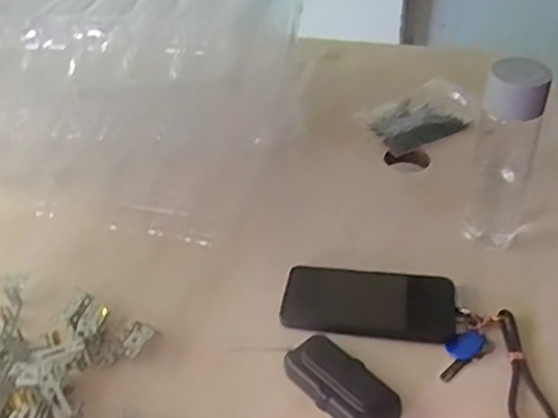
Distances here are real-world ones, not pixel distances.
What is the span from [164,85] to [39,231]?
0.212 metres

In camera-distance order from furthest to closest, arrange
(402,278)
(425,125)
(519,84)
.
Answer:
(425,125) > (402,278) > (519,84)

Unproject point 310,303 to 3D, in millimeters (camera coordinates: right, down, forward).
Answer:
(32, 96, 616)

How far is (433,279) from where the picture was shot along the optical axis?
2.004ft

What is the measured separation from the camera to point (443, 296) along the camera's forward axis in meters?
0.600

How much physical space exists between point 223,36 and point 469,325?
0.375 metres

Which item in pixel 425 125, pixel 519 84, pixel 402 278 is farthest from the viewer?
pixel 425 125

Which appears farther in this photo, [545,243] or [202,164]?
[545,243]

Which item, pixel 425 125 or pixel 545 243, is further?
pixel 425 125

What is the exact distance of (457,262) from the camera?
25.09 inches

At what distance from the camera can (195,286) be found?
606mm

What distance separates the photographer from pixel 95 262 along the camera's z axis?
25.11 inches

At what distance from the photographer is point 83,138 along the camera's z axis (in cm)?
61.9

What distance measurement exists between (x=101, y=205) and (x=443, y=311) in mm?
361

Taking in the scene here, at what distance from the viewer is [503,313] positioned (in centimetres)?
57.9

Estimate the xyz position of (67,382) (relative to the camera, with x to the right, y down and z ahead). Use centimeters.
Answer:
(-19.3, 15.8, 55.1)

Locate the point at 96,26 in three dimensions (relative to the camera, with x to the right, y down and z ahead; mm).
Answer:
(-186, -187, 621)

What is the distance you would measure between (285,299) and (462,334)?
0.174 m

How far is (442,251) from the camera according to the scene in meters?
0.659

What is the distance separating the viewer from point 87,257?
639 millimetres

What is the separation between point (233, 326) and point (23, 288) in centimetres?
23.7

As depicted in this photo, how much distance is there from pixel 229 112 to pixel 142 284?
19.9cm
